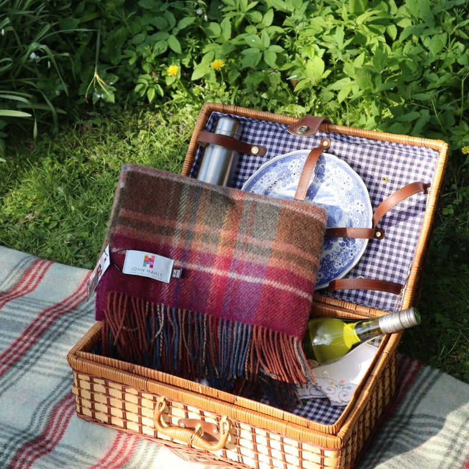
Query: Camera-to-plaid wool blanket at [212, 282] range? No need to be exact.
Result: around 1.7 m
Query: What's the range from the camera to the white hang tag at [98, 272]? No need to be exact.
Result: around 1.7 m
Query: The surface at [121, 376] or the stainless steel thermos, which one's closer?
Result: the surface at [121, 376]
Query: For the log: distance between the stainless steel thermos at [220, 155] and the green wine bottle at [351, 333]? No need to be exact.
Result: around 0.4 m
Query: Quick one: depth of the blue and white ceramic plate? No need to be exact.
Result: around 1.8 m
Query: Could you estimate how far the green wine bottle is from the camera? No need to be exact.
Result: around 1.7 m
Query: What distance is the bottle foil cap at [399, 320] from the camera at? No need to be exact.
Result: around 1.6 m
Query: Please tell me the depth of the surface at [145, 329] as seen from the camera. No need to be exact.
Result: around 1.7 m
